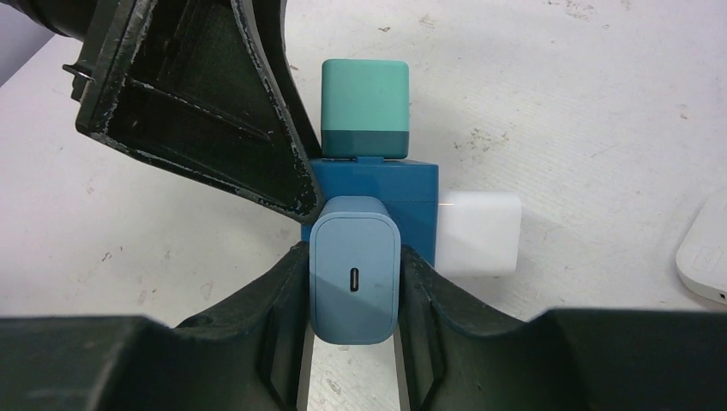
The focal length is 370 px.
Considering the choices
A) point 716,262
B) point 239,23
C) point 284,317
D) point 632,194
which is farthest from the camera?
point 632,194

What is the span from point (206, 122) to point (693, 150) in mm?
280

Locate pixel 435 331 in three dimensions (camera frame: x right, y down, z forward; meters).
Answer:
(0.015, 0.025, 0.072)

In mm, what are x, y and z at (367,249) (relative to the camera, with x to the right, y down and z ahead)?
(2, 13, 112)

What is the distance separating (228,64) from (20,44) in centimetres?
58.6

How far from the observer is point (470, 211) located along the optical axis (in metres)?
0.162

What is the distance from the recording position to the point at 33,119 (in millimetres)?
440

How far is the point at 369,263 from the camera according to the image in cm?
11.3

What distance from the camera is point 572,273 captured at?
219 mm

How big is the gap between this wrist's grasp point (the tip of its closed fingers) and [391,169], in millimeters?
36

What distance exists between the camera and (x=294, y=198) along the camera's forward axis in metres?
0.146

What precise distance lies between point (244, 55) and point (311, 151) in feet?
0.245

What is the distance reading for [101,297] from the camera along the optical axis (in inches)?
12.02

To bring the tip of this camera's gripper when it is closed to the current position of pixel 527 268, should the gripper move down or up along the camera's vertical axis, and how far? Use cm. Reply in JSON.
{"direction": "down", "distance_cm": 2.1}

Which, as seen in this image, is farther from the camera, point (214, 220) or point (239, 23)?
point (214, 220)

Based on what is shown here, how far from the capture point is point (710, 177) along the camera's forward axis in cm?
22.0

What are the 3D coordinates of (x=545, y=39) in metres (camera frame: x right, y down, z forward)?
(0.146, -0.131, 0.292)

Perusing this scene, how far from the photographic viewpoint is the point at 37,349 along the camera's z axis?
3.1cm

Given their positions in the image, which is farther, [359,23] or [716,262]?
[359,23]

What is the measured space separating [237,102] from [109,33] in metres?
0.042

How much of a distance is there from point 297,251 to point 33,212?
1.286 ft

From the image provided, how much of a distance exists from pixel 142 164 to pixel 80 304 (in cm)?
13.4

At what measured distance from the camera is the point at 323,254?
11.2cm

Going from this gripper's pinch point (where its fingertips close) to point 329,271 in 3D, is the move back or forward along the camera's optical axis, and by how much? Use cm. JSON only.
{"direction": "back", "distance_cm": 3.7}

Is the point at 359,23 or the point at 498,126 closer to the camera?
the point at 498,126

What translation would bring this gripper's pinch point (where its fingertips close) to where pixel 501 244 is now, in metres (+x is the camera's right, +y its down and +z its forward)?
(0.065, -0.001, 0.015)

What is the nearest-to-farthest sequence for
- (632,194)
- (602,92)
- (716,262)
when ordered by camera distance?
(716,262)
(632,194)
(602,92)
